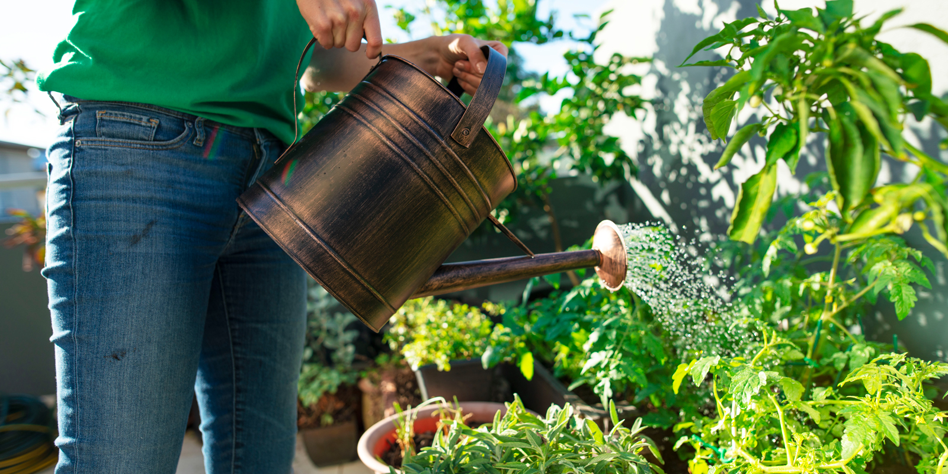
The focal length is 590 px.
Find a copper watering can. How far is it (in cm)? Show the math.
Location: (405, 195)
Endpoints: (260, 178), (615, 227)
Apparent size = sqrt((615 - 260)^2 + (227 - 178)^2) = 358 px
Physical size: about 34.7 cm
Distance from the camera = focal length * physical size / apparent size = 590 * 34.7 / 358 = 57.2 cm
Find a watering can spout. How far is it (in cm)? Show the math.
Location: (535, 266)
Endpoints: (415, 291), (624, 251)
Apparent size = sqrt((624 - 415)^2 + (291 - 251)^2) = 213 px
Physical size: about 23.5 cm
Distance from the camera = focal length * physical size / apparent size = 590 * 23.5 / 213 = 65.1 cm
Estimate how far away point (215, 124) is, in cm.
65.3
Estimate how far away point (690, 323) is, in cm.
82.7
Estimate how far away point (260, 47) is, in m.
0.670
